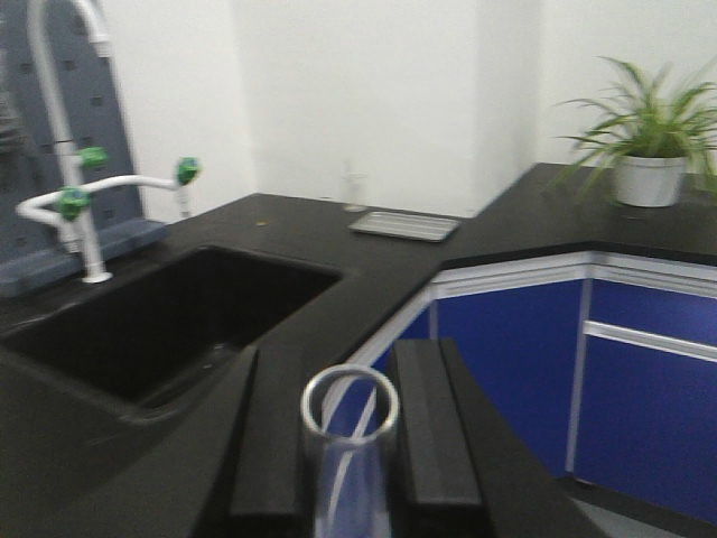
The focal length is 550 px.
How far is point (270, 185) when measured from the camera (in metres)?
1.713

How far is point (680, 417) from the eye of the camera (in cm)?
128.6

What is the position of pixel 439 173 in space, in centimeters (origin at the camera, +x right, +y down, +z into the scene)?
(23.5, -18.1, 140.0)

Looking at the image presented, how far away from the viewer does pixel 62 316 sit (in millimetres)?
1012

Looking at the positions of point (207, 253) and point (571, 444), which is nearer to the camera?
point (207, 253)

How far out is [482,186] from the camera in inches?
56.32

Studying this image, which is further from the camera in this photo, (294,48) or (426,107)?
(294,48)

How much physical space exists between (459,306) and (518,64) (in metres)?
0.778

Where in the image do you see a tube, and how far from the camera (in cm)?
(350, 483), 9.6 cm

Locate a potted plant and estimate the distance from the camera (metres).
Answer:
[650,139], 1.349 metres

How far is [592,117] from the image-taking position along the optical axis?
71.38 inches

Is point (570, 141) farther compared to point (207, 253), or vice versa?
point (570, 141)

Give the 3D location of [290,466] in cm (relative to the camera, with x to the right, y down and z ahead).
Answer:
(-0.9, 3.4, 8.5)

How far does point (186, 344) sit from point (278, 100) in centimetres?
73.1

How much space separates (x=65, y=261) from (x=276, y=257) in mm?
420

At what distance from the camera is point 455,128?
4.394ft

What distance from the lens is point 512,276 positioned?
1.228m

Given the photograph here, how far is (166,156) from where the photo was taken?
4.707 feet

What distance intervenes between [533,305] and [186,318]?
2.612ft
